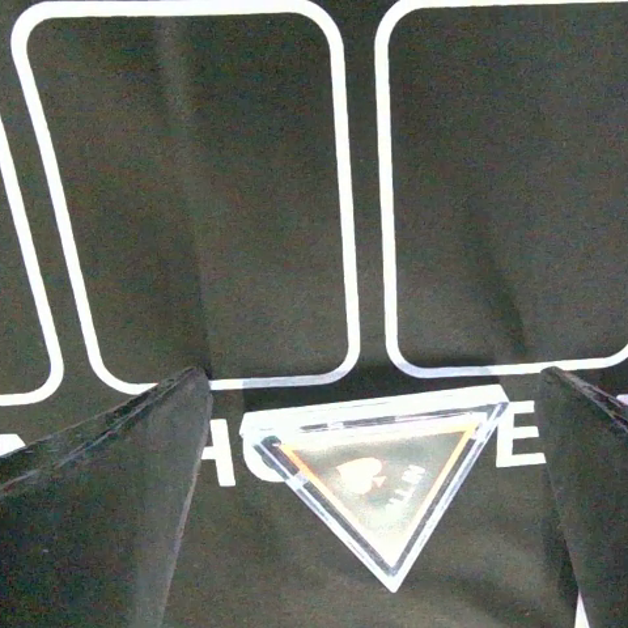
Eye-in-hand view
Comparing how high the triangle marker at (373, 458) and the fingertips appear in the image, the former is lower.
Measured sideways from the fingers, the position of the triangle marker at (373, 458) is 0.1 centimeters to the right.
